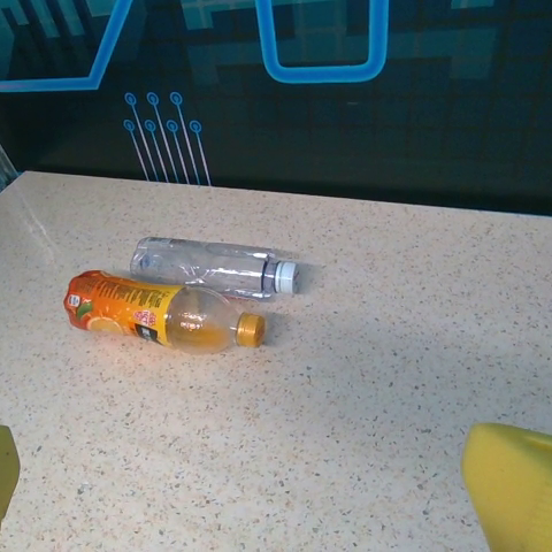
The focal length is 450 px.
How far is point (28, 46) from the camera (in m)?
0.618
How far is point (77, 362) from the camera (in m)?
0.468
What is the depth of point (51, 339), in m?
0.498
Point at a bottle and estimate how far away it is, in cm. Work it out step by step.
Position in the image: (192, 321)
Edge pixels: (159, 343), (170, 285)
Span in the image = sqrt((170 - 159)**2 + (343 - 285)**2) = 59 px
True span ~ 5.5 cm
Distance from the camera = focal length * true span / span in the image = 450 * 5.5 / 59 = 41.9 cm
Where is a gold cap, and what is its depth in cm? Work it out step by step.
Position in the image: (251, 324)
Edge pixels: (247, 346), (254, 316)
Span in the image = sqrt((254 - 247)**2 + (346 - 316)**2) = 31 px
True span ~ 2.8 cm
Distance from the camera = focal length * true span / span in the image = 450 * 2.8 / 31 = 40.6 cm
